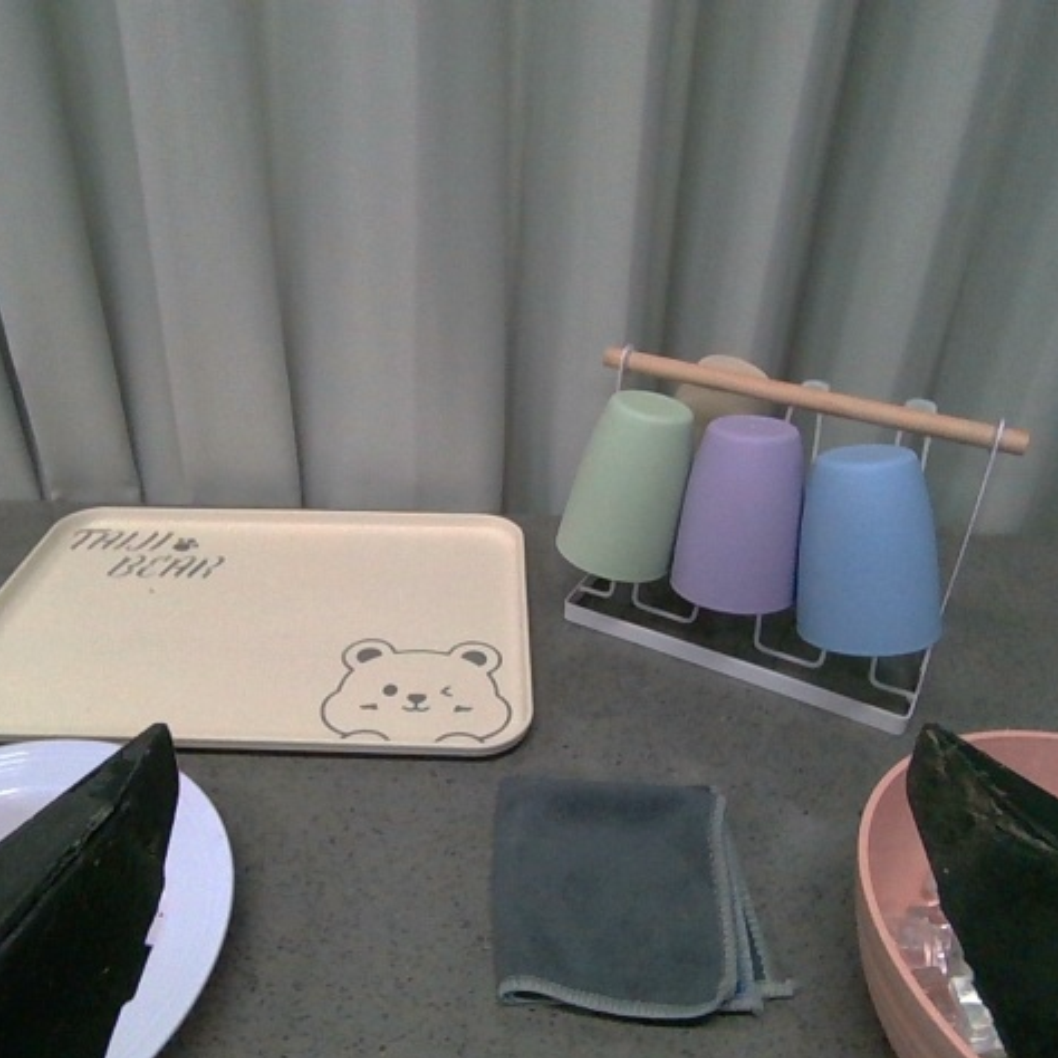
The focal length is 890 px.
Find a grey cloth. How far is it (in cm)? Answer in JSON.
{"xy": [621, 909], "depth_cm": 41.9}
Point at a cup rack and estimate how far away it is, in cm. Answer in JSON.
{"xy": [876, 693], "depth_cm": 56.1}
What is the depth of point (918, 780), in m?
0.099
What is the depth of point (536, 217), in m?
0.675
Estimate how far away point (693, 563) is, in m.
0.552
